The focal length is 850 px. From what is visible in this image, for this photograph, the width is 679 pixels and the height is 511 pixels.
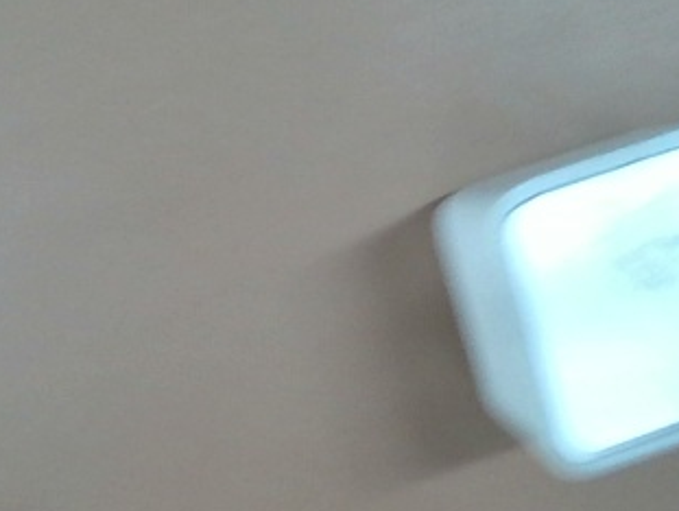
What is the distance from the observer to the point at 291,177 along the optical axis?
0.50m

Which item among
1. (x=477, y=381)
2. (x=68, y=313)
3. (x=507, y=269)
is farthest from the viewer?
(x=477, y=381)

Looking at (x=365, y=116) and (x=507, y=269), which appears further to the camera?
(x=365, y=116)

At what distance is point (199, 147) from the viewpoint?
19.31 inches

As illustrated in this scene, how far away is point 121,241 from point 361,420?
0.591 ft

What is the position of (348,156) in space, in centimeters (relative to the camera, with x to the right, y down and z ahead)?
(0.4, -5.6, 50.4)

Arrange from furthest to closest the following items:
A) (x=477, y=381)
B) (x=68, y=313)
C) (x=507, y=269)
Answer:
1. (x=477, y=381)
2. (x=68, y=313)
3. (x=507, y=269)

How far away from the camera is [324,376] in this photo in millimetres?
511

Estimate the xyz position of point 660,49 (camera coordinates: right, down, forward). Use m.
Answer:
(0.187, -0.119, 0.528)

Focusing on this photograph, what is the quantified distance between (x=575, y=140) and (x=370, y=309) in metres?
0.16

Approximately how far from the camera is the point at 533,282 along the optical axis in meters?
0.40

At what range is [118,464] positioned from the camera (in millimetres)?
496

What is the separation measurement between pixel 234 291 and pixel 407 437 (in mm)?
141

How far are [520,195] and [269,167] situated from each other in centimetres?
16.0

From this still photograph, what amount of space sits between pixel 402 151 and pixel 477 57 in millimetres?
68

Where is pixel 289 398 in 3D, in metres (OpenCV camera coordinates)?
(-0.031, 0.087, 0.509)

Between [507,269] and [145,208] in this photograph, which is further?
[145,208]

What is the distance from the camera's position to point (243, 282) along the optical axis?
1.639 ft

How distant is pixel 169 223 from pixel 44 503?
7.34 inches

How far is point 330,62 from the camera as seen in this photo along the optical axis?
49.8 centimetres

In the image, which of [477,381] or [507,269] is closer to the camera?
[507,269]

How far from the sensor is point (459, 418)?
1.727 feet

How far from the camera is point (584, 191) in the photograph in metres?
0.40
